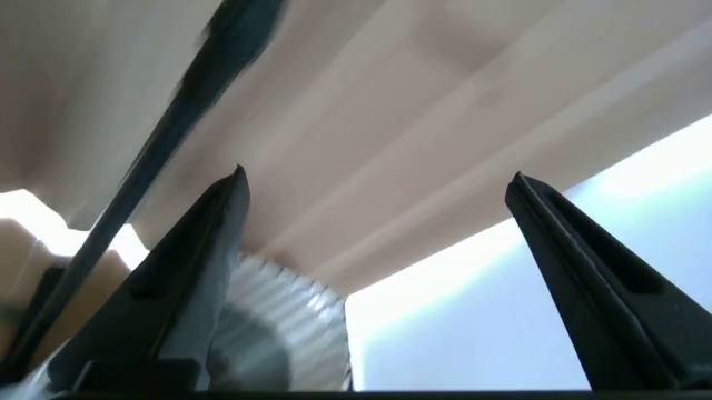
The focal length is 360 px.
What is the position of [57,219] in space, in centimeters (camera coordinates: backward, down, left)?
(-74.5, 3.3, 62.3)

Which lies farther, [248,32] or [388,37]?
[388,37]

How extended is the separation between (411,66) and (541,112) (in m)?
0.25

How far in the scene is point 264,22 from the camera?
0.19 m

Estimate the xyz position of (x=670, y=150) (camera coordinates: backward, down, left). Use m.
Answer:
(-0.649, -0.097, -0.574)

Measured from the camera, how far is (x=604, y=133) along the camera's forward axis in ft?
2.10

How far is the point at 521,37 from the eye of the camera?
1.622 ft

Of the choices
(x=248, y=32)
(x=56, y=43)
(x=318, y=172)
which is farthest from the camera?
(x=318, y=172)

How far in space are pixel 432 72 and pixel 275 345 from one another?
21.69 inches

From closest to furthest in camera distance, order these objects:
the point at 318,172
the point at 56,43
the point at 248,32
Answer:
the point at 248,32, the point at 56,43, the point at 318,172

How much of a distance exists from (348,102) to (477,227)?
475mm

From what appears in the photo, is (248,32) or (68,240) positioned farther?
(68,240)

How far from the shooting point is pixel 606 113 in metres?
0.61

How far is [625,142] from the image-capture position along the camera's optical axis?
2.167 feet

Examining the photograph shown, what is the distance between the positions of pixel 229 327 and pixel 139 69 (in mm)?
463

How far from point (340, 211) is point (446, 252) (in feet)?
1.07

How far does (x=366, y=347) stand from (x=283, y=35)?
2.799 feet

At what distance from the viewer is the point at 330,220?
819 millimetres

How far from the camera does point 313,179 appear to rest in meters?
0.70

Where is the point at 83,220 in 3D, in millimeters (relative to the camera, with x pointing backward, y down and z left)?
(-759, 36, 577)

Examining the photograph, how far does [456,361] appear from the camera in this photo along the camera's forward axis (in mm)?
845

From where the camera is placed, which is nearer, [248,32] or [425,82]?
[248,32]

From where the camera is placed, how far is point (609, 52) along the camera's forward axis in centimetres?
51.8
